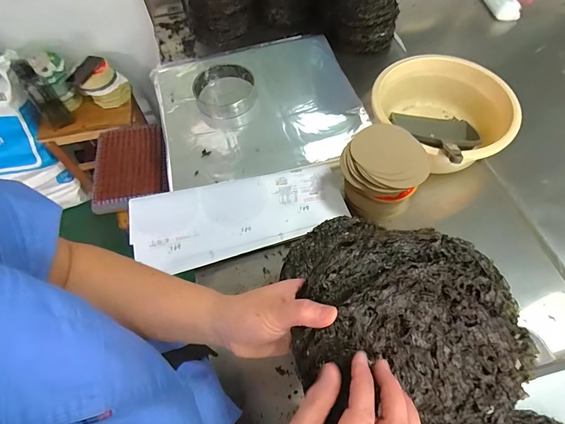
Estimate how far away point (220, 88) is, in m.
0.985
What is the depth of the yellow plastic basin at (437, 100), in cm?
92.1
